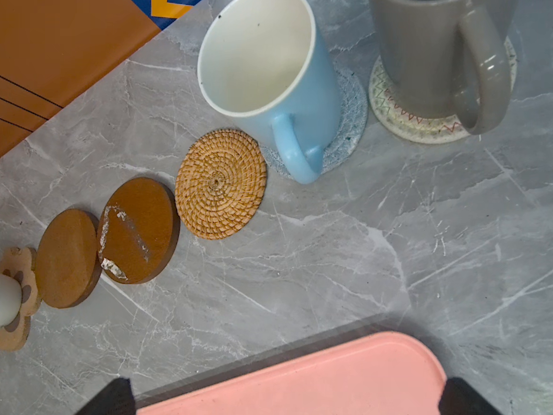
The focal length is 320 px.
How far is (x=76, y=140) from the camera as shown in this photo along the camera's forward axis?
447mm

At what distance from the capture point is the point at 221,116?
1.134ft

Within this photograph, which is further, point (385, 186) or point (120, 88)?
point (120, 88)

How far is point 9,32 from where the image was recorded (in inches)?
15.71

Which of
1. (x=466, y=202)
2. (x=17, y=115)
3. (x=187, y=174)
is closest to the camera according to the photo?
(x=466, y=202)

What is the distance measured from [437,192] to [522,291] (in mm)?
83

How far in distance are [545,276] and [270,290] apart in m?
0.200

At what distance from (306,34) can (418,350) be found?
0.213 meters

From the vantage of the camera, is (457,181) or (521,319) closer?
(521,319)

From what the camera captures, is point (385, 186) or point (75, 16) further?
point (75, 16)

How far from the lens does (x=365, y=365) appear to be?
0.232 metres

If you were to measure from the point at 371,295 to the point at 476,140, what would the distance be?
0.446ft

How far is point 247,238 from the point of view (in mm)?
301

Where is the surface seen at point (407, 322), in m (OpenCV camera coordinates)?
(0.097, 0.079, 0.229)

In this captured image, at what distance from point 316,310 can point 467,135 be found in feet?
0.567

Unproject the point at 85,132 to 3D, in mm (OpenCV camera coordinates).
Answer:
(-254, -93, 441)

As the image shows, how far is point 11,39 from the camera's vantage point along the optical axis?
16.01 inches

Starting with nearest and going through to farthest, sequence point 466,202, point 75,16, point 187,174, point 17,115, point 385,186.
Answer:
point 466,202
point 385,186
point 187,174
point 75,16
point 17,115

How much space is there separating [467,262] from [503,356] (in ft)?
0.195

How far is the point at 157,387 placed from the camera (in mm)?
311

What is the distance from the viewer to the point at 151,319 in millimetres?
330

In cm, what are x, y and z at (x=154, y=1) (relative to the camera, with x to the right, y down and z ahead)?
(-15.3, -24.4, 41.5)

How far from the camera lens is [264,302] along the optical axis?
0.923 ft
